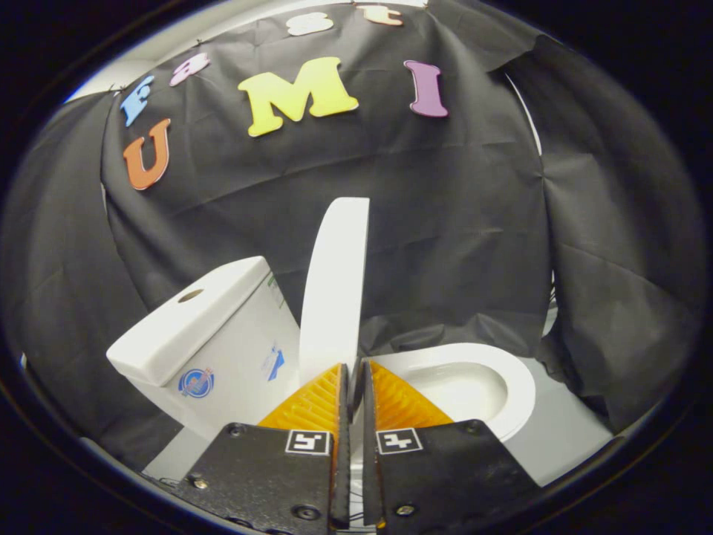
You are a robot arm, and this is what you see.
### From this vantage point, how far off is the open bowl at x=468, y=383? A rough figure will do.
~18 inches.

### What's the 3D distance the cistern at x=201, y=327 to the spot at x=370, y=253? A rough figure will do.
~30 inches.

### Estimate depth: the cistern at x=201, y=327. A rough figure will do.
~9 inches.

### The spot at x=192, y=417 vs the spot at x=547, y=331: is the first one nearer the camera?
Yes.

